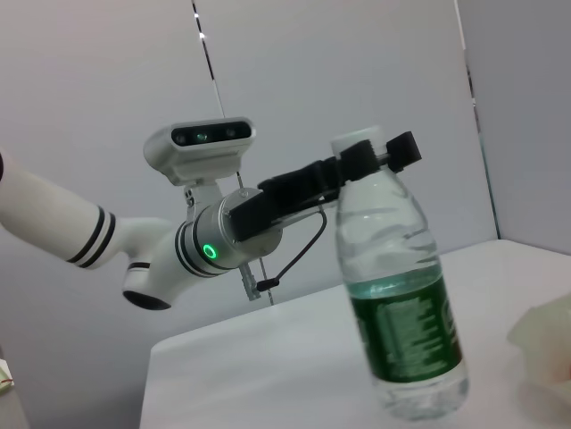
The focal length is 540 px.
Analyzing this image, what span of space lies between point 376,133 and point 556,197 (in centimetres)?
51.9

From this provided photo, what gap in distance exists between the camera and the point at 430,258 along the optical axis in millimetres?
354

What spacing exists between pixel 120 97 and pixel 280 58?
0.821 ft

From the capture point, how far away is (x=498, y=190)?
2.992 feet

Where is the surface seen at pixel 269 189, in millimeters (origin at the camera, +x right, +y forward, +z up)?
(-16, 389, 19)

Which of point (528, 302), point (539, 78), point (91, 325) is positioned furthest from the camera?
point (91, 325)

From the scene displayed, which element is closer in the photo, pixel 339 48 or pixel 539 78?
pixel 539 78

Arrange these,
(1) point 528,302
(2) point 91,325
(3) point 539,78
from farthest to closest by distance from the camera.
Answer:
(2) point 91,325, (3) point 539,78, (1) point 528,302

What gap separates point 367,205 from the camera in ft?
1.171

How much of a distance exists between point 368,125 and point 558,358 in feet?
1.702

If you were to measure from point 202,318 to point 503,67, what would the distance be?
604mm

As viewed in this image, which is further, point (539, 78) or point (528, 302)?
point (539, 78)

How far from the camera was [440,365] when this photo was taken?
0.353 m

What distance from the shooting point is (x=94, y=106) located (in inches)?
31.81

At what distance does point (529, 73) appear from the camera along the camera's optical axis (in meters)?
0.761

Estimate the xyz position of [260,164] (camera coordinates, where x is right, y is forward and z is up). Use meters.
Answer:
(-0.049, 0.863, 0.082)

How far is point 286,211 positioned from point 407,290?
0.332 feet

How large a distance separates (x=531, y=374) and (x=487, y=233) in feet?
1.880

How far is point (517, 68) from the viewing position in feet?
2.574

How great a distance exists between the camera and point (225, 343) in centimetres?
75.9

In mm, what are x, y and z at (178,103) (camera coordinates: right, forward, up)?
(-172, 829, 172)

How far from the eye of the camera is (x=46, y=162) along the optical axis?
0.806 m

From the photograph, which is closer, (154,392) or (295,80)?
(154,392)
